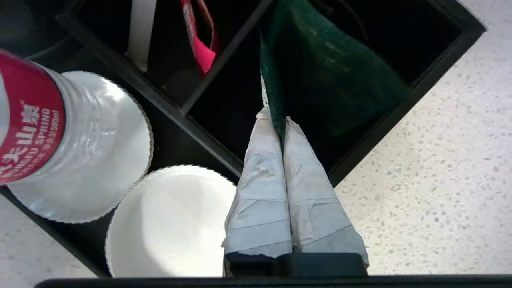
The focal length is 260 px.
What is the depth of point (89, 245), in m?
0.18
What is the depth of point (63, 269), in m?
0.19
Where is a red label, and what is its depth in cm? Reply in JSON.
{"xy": [33, 139], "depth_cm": 11.2}
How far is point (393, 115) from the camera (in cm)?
12.5
